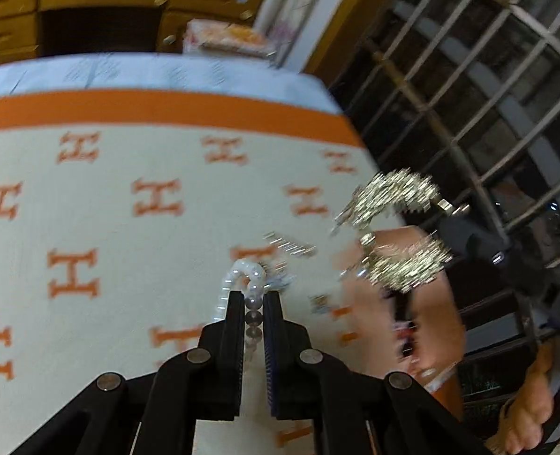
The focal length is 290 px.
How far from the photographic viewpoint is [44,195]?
0.694 feet

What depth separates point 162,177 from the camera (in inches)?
11.02

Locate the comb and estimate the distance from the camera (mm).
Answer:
(395, 229), 326 mm

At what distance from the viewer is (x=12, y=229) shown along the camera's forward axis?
0.595 feet

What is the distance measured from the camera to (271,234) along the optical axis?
0.985 ft

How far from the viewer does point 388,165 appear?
0.769 m

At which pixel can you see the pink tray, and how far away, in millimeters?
[433, 323], 312 millimeters

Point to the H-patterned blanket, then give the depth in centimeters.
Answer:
(109, 238), 22.5 centimeters

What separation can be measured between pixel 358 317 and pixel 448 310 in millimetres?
130

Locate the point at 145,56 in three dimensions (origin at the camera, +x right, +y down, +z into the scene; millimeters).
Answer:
(-215, -285, 378)

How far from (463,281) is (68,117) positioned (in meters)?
0.788

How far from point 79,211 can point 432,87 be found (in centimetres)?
77.5

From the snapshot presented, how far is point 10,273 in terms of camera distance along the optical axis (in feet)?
0.540

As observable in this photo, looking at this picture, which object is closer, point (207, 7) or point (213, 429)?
point (213, 429)

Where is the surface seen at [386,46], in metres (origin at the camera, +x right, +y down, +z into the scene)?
(0.338, -0.544, 0.710)

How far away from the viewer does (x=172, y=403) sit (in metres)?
0.056

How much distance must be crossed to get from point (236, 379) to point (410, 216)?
28.80 inches

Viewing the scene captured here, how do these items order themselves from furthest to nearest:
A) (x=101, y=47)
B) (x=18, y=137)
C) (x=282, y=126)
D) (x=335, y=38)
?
(x=101, y=47)
(x=335, y=38)
(x=282, y=126)
(x=18, y=137)

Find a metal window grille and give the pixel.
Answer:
(508, 74)

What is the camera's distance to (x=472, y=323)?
1.761ft

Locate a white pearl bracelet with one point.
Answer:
(245, 281)

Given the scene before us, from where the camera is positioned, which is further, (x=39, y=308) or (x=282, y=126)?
(x=282, y=126)
